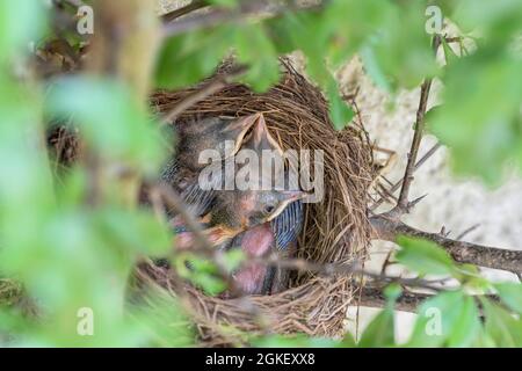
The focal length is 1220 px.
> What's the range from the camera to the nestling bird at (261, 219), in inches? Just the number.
26.4
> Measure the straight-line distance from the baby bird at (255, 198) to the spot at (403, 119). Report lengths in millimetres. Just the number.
172
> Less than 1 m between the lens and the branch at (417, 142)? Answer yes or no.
yes
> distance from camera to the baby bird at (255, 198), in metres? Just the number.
0.664
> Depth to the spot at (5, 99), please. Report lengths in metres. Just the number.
0.345
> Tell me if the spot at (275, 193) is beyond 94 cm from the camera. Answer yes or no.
no
